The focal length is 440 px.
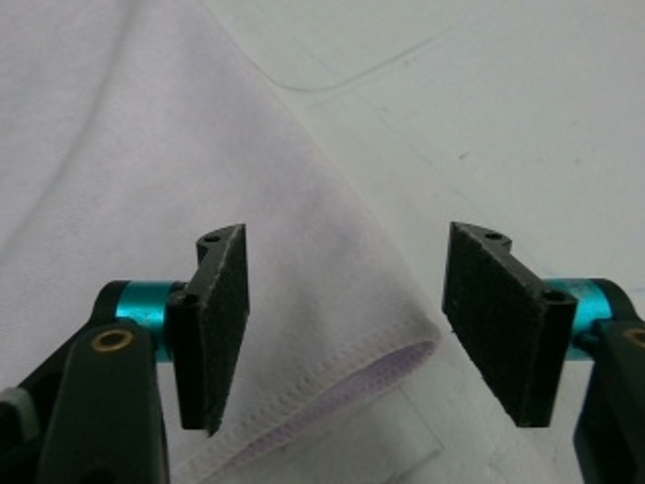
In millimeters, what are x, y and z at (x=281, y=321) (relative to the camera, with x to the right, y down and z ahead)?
(-12, 23, 125)

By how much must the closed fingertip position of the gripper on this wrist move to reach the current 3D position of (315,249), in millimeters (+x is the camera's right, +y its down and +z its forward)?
(-6, -4, 22)

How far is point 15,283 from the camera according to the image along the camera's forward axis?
0.148 m

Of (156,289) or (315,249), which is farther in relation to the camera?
(315,249)

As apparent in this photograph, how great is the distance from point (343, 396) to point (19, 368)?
10.3 centimetres

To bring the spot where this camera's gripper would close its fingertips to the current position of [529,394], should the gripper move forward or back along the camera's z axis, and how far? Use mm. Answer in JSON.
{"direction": "back", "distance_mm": 39}

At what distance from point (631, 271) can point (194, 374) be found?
0.139m

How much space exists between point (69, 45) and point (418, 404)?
0.756 ft

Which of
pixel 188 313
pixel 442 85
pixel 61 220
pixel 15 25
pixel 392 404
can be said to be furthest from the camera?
pixel 15 25

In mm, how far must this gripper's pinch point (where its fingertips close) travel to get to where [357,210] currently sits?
31

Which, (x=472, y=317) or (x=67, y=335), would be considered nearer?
(x=472, y=317)

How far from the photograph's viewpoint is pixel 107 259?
0.490 ft

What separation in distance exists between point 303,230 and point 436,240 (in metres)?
0.045

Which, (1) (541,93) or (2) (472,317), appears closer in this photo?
(2) (472,317)

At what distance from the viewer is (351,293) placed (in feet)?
0.388

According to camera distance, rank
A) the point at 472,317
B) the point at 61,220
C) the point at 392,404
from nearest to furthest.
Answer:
the point at 472,317 → the point at 392,404 → the point at 61,220

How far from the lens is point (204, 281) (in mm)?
77

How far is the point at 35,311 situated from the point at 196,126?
0.091 meters

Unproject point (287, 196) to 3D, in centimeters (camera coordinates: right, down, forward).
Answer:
(-1.3, -1.6, 15.3)

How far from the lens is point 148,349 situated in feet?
0.208

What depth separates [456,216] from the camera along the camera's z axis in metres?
0.152

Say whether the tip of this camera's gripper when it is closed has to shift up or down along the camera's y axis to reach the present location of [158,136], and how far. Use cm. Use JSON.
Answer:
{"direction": "up", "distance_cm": 5.0}

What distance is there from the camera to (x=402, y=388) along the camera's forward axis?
119 mm

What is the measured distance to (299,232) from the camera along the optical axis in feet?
0.465

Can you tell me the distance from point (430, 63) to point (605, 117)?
71mm

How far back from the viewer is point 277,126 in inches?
6.71

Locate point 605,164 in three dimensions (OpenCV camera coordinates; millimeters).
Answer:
(102, -28, 162)
